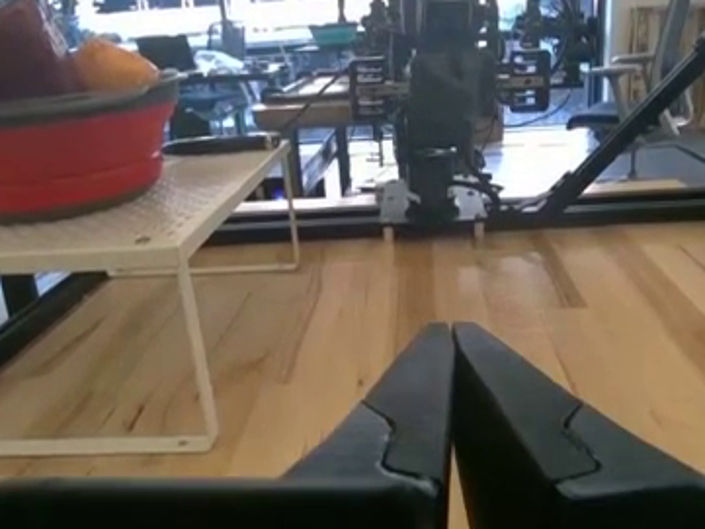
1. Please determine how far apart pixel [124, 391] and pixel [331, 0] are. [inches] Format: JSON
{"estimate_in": 155.4}
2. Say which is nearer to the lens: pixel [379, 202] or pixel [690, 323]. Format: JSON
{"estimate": "pixel [690, 323]"}
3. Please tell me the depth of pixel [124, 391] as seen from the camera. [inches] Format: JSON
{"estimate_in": 19.0}
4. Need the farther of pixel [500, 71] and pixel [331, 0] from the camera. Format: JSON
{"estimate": "pixel [331, 0]"}
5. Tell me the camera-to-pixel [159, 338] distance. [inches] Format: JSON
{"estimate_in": 22.1}
